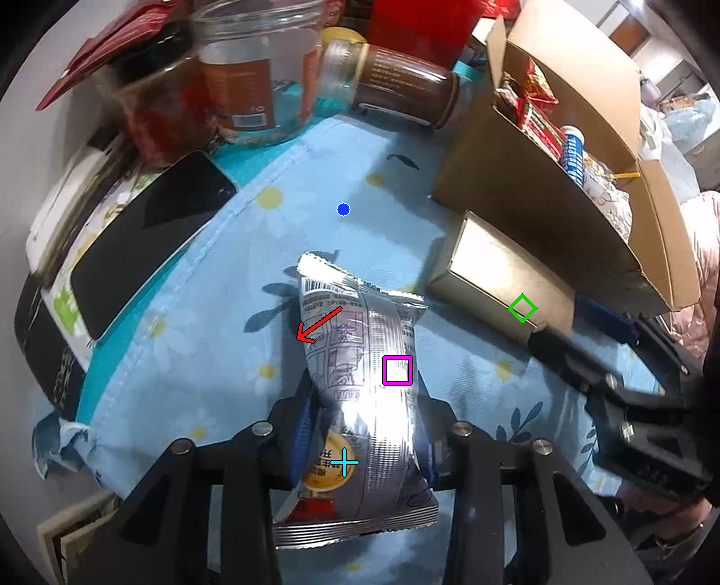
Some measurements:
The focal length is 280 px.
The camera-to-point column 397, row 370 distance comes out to 0.091 meters.
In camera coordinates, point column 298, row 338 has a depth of 0.138 meters.
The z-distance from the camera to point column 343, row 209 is 0.161 meters.
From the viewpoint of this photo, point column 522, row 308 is 0.129 meters away.
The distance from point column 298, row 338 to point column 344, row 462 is 0.076 meters.
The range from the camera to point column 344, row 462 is 0.073 meters.
